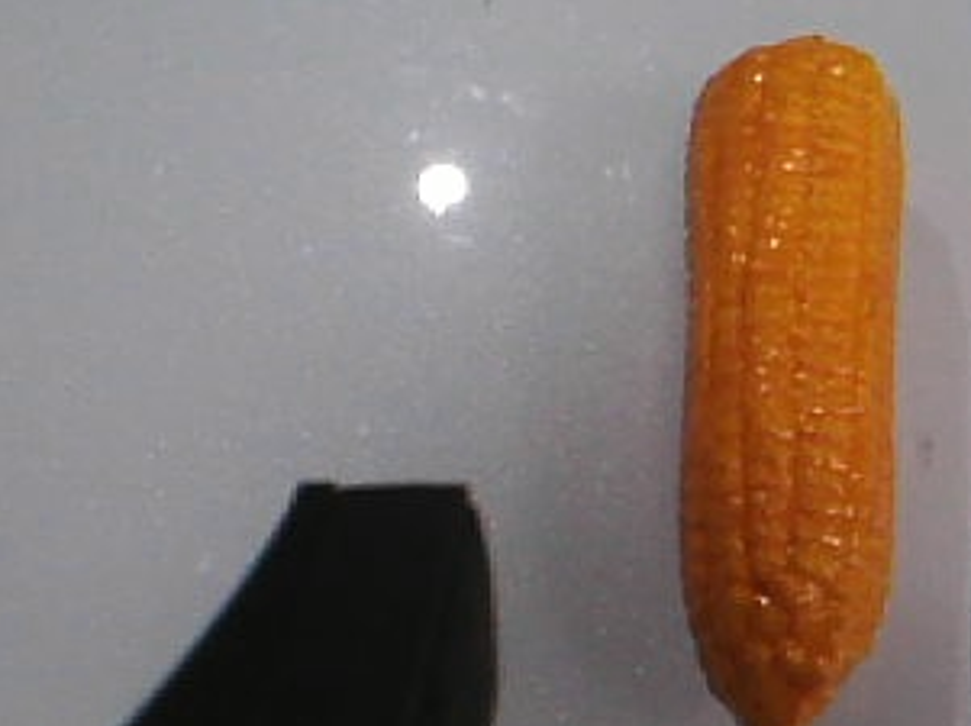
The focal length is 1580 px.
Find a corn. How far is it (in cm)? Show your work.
Position in the image: (798, 382)
Edge pixels: (686, 389), (896, 394)
Size in pixels = √((896 − 686)² + (394 − 389)²) = 210 px
Actual size ≈ 3.7 cm
Depth = focal length × actual size / size in pixels = 1580 × 3.7 / 210 = 27.8 cm
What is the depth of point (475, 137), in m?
0.362
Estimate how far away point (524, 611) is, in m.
0.306
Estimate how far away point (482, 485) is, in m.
0.319
